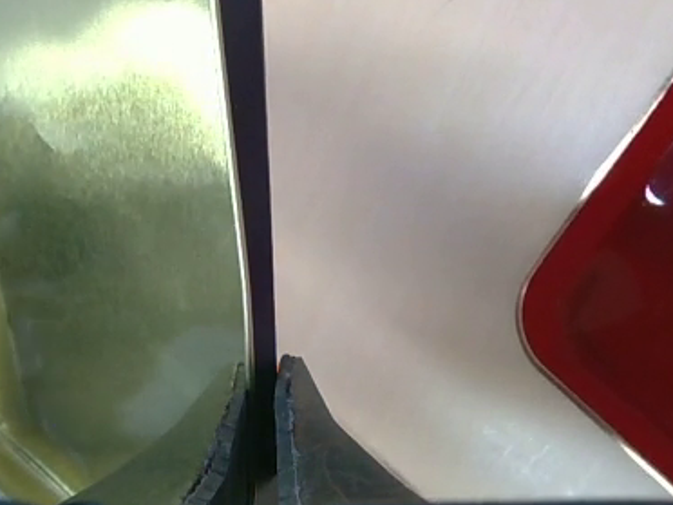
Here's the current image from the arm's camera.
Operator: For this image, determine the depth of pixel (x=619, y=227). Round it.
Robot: 28 centimetres
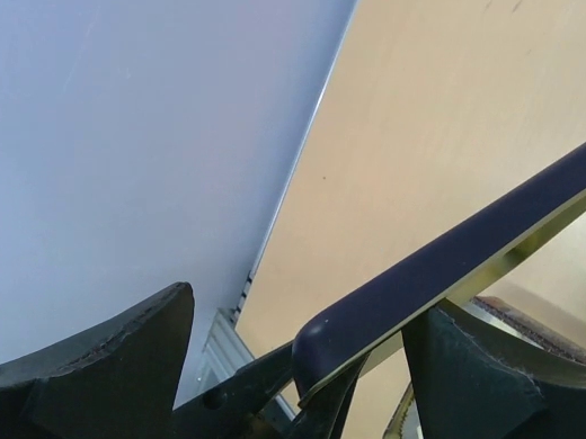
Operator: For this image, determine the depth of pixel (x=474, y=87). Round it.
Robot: 45 centimetres
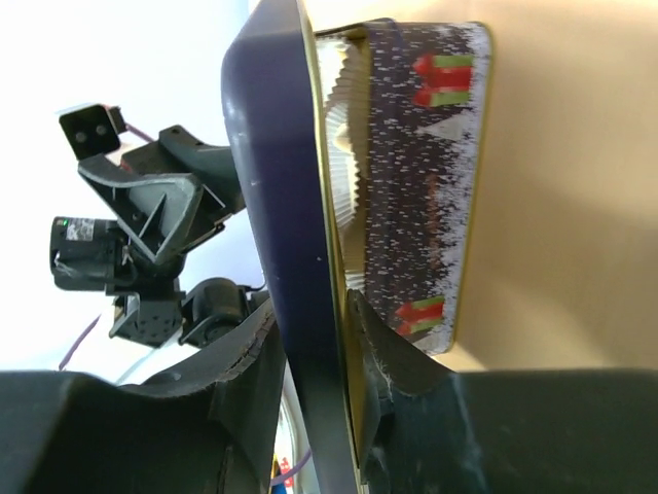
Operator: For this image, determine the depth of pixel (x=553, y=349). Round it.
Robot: 16 centimetres
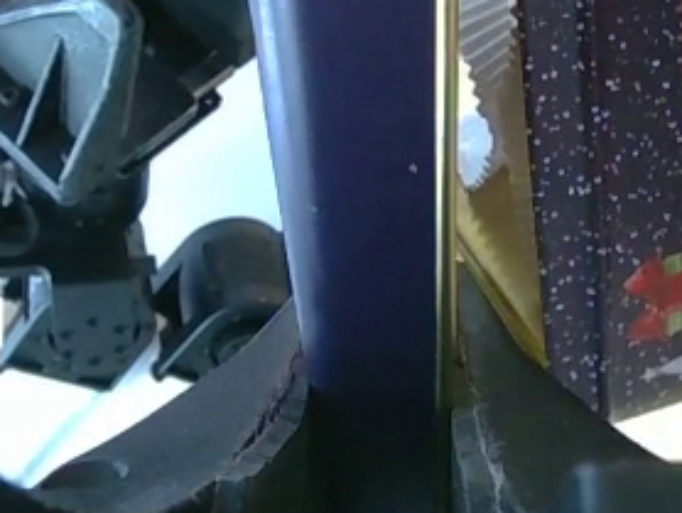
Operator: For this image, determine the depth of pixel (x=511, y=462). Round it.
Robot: 8 centimetres
